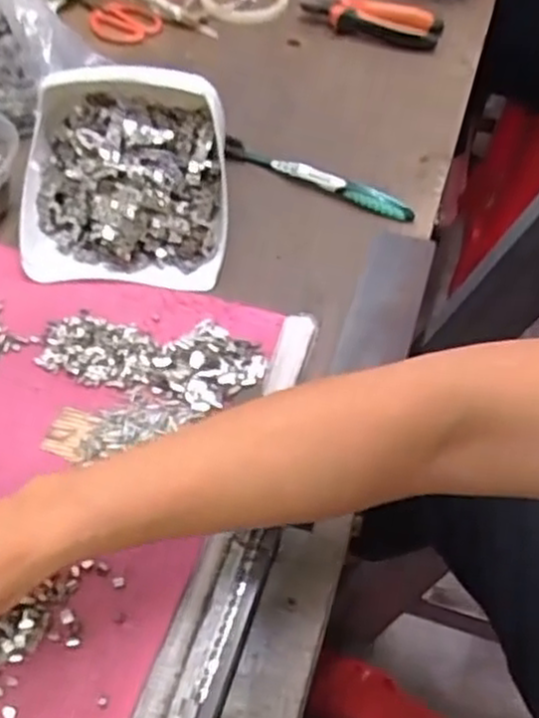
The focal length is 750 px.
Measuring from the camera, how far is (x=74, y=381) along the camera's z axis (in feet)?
1.621

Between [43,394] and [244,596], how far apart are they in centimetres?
19.5

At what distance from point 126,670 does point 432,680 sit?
2.546ft

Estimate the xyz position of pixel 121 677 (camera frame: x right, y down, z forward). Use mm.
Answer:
(-76, 163, 377)

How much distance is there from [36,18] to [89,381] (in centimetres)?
39.8

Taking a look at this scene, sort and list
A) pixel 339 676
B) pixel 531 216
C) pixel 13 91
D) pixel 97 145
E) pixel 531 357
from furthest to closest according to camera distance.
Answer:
pixel 339 676 > pixel 531 216 > pixel 13 91 > pixel 97 145 > pixel 531 357

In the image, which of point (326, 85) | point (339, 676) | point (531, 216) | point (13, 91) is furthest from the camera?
point (339, 676)

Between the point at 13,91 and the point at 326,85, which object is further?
the point at 326,85

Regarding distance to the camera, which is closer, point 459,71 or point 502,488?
point 502,488

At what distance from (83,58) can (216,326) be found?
358 millimetres

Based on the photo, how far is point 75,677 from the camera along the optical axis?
375 millimetres

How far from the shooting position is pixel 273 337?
53.0 cm

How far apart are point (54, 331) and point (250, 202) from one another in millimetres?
210

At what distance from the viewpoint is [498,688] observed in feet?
3.369

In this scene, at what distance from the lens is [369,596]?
992 millimetres

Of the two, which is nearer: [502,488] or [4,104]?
[502,488]

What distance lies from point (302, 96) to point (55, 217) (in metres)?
0.308

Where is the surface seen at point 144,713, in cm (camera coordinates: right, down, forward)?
(-6.2, 17.7, 36.7)

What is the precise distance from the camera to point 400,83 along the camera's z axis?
0.774 metres

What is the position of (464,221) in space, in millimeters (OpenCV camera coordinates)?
(406, -285, 1597)

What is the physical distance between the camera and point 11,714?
0.361 meters

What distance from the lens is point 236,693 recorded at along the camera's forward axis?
385 millimetres

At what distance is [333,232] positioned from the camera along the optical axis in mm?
619
